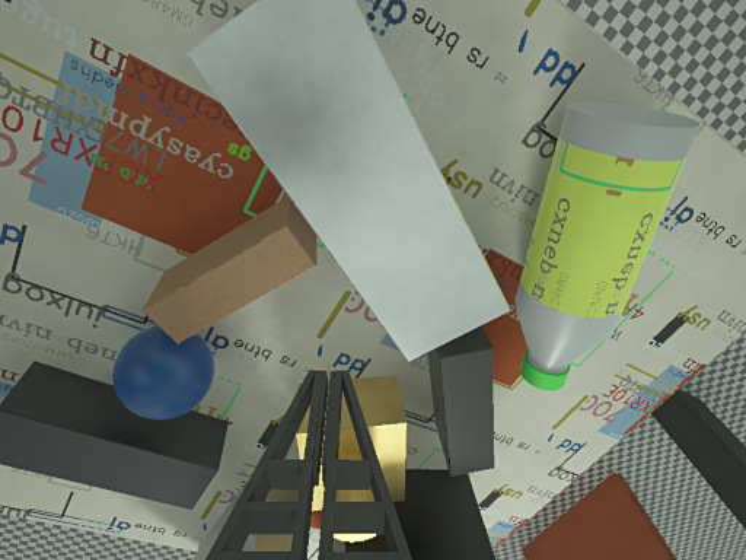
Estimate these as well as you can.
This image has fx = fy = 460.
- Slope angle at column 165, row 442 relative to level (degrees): 90
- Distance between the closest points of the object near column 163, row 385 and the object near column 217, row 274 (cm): 0.6
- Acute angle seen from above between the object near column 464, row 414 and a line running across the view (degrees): 81
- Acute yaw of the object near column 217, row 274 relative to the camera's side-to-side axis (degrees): 30
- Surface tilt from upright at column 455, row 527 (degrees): 0
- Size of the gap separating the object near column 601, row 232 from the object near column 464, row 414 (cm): 2.3
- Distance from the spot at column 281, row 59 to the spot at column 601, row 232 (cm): 17.0
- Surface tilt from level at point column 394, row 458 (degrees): 0
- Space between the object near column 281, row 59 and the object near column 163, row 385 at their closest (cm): 10.5
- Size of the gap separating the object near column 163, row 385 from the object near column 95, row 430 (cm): 2.7
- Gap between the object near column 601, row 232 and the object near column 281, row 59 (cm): 1.6
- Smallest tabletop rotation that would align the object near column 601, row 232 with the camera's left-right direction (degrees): 86
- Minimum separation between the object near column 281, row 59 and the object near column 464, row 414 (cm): 0.9
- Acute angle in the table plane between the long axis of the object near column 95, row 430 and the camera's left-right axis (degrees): 32
